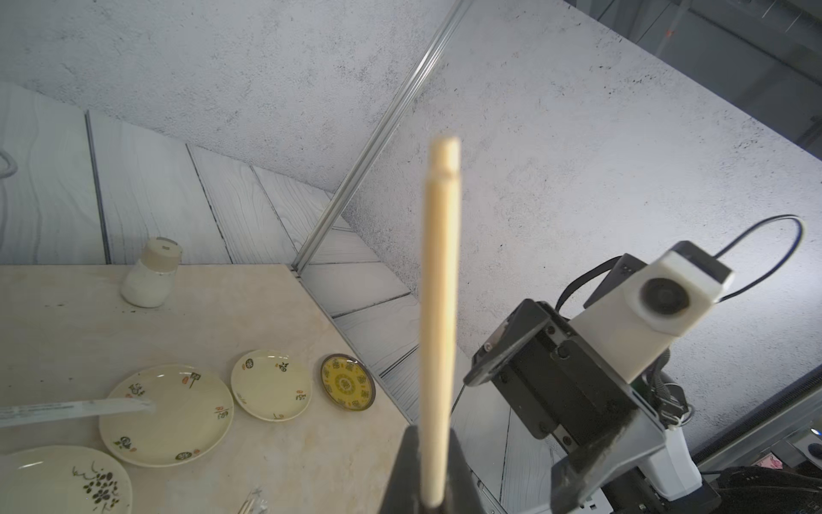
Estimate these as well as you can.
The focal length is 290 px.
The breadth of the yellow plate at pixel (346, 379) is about 6 inches.
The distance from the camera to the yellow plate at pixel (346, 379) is 27 inches.
